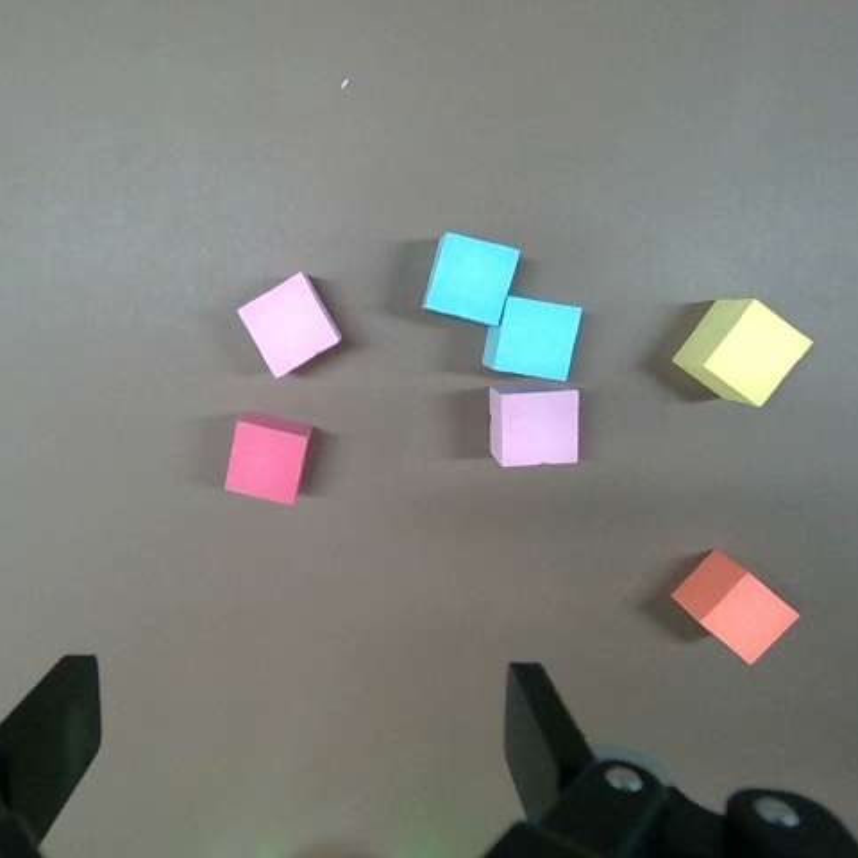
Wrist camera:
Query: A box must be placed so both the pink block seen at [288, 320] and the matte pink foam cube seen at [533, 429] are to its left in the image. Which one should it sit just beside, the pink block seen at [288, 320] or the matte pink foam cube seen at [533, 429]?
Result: the matte pink foam cube
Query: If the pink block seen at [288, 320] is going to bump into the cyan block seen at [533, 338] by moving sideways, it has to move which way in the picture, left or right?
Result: right
